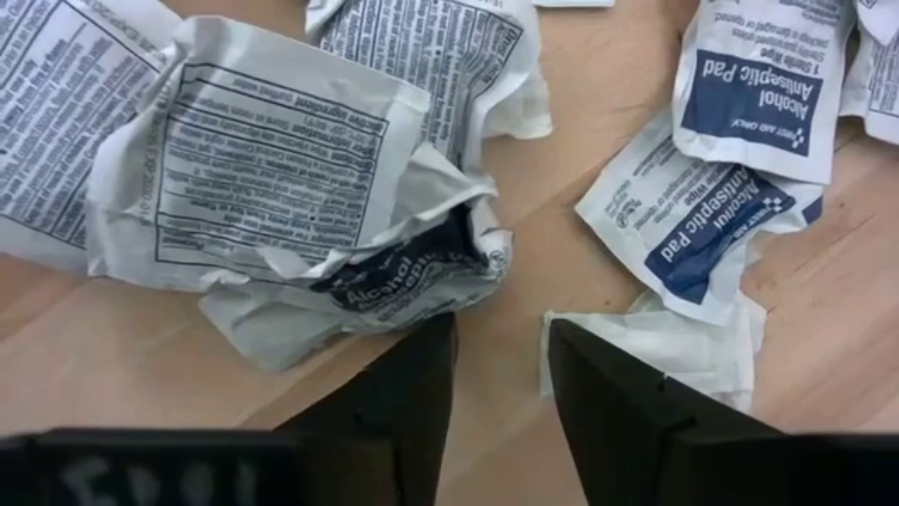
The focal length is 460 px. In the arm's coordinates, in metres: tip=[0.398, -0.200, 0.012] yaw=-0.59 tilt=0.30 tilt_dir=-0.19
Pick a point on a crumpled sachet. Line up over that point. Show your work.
Crumpled sachet: at (395, 274)
Where the gripper would land: (495, 336)
Error right in the picture: about -0.024 m
Error up in the picture: about 0.020 m
Picture right, in the arm's axes = (cos(yaw), sin(yaw)) = (cos(-0.59), sin(-0.59)) = (0.831, -0.556)
Picture up, in the arm's axes = (-sin(yaw), cos(yaw)) = (0.556, 0.831)
Move = error right * picture right + error up * picture up = -0.024 * (0.831, -0.556) + 0.020 * (0.556, 0.831) = (-0.009, 0.030) m
Goal = tip + move = (0.398, -0.200) + (-0.009, 0.030) = (0.389, -0.170) m
Length of the move = sqrt((-0.009)^2 + 0.030^2) = 0.031 m
Lined up to begin with (within 0.02 m)? 0.031 >= 0.02, so no
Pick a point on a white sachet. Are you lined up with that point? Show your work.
White sachet: at (660, 345)
Where the gripper would land: (495, 336)
Error right in the picture: about 0.040 m
Error up in the picture: about -0.003 m
Picture right, in the arm's axes = (cos(yaw), sin(yaw)) = (cos(-0.59), sin(-0.59)) = (0.831, -0.556)
Picture up, in the arm's axes = (-sin(yaw), cos(yaw)) = (0.556, 0.831)
Move = error right * picture right + error up * picture up = 0.040 * (0.831, -0.556) + (-0.003) * (0.556, 0.831) = (0.032, -0.025) m
Goal = tip + move = (0.398, -0.200) + (0.032, -0.025) = (0.430, -0.225) m
Length of the move = sqrt(0.032^2 + (-0.025)^2) = 0.041 m
Lined up (within 0.02 m)? 0.041 >= 0.02, so no
